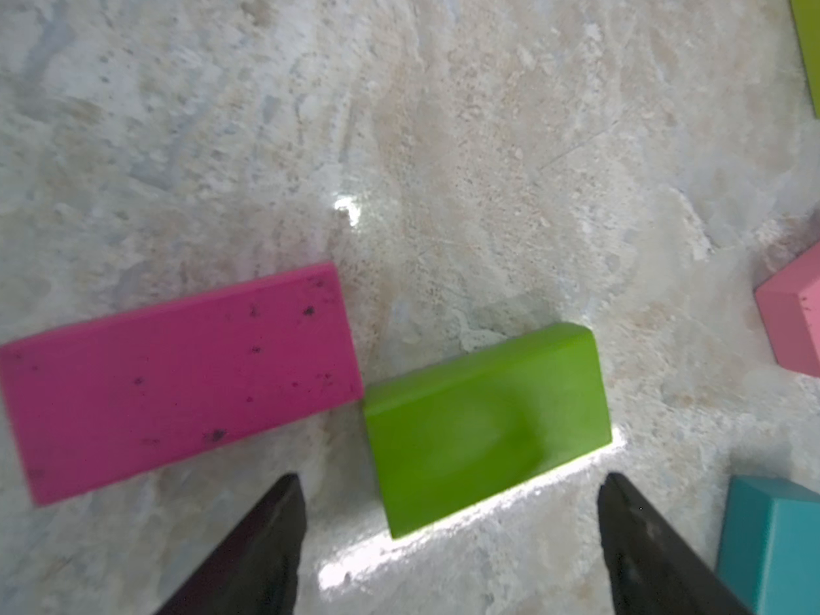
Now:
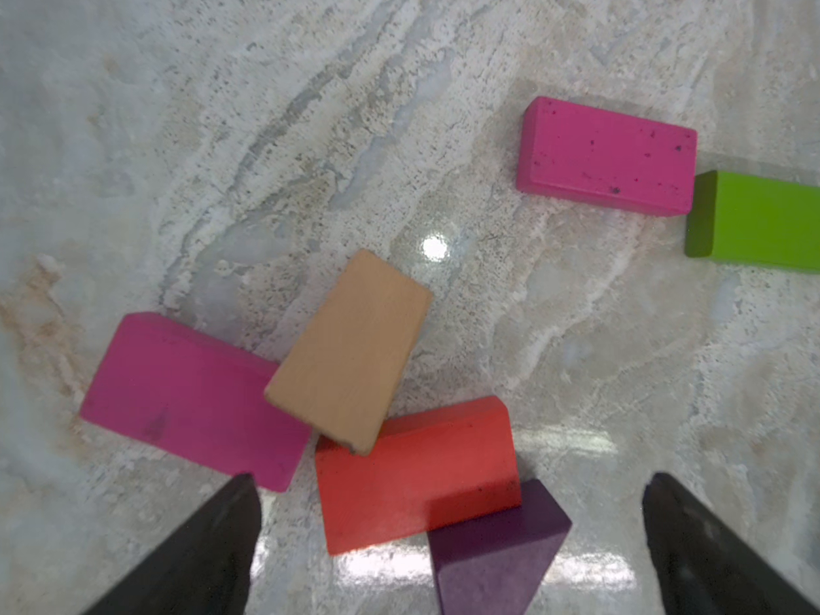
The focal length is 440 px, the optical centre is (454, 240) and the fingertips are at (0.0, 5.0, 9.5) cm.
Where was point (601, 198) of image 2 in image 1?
[200, 451]
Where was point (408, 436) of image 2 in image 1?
out of view
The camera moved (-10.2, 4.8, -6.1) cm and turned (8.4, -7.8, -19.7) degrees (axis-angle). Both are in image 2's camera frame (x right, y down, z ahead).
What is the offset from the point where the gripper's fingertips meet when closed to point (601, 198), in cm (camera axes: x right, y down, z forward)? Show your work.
Same point in image 1: (200, 451)
Lens distortion: small
Without the rotation = (200, 451) rotated by (-8.4, 7.8, 19.7) degrees = (195, 424)
Disparity in x = 195 − 601 = -406 px
Pixels from centre = 195 − 454 = -259 px
Depth = (focal length × move right − pixels from centre × move ahead) ÷ disparity = (440 × (-10.2) − (-259) × (-6.1)) ÷ (-406) = (-4488 − 1579.9) ÷ (-406) = -6067.9 ÷ (-406) = 14.9 cm
Right of the camera = (x − centre x) × depth ÷ focal length = (601 − 454) × 14.9 ÷ 440 = 5.0 cm
Down from the camera = (y − centre y) × depth ÷ focal length = (198 − 240) × 14.9 ÷ 440 = -1.4 cm
From the fingertips = (right, down, depth) − fingertips = (5.0, -1.4, 14.9) − (0.0, 5.0, 9.5) = (5.0, -6.4, 5.4) cm
Is that point where the fingertips would close? no
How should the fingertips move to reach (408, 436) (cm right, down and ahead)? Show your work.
Same point in image 1: out of view, so can't triangulate
Estimated depth ≈ 13.5 cm
Right of the camera ≈ -1.4 cm
Down from the camera ≈ 5.6 cm
From the fingertips = (right, down, depth) − fingertips = (-1.4, 5.6, 13.5) − (0.0, 5.0, 9.5) = (-1.4, 0.6, 4.0) cm
Is that point where the fingertips would close? no
